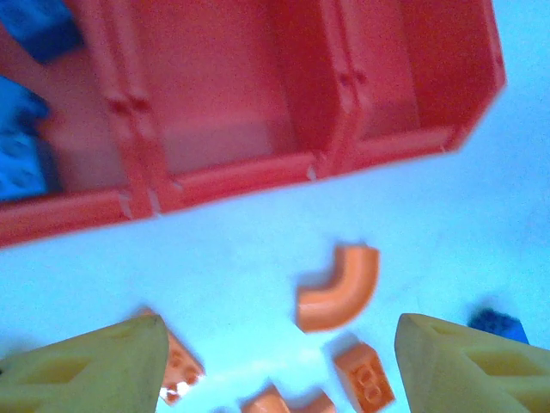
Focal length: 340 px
### Would a 10 inches forward shift leave the gripper's fingertips short of the blue lego at (501,324)?
No

### Going by the image alone, is the blue lego at (501,324) on the right or the left of the red tray at (198,102)?
right

### moving the gripper 9.6 inches forward: do the fingertips end up past the red tray at (198,102)?
Yes

### Within the camera frame, is the red tray at (198,102) situated up or down from the blue lego at (501,324)?
up

